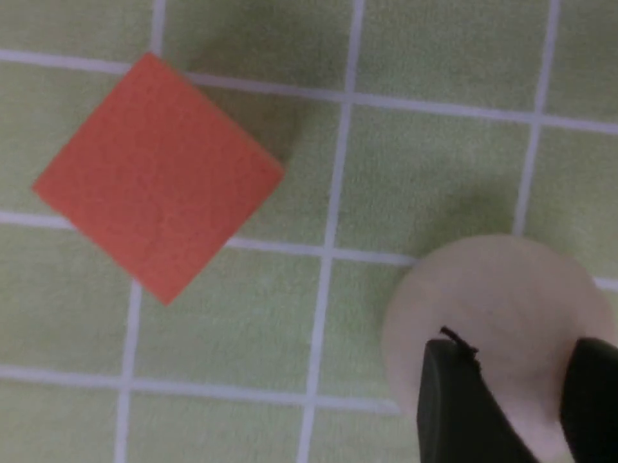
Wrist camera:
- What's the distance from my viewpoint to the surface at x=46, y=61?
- 0.14 m.
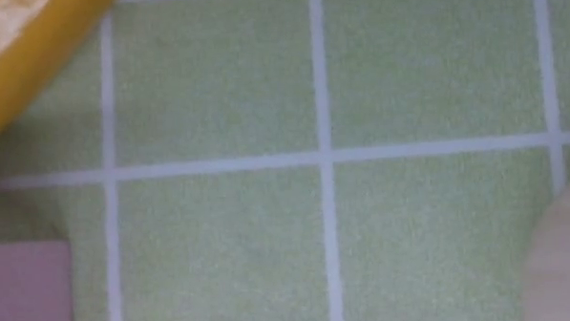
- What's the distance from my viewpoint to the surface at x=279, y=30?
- 0.19 m.
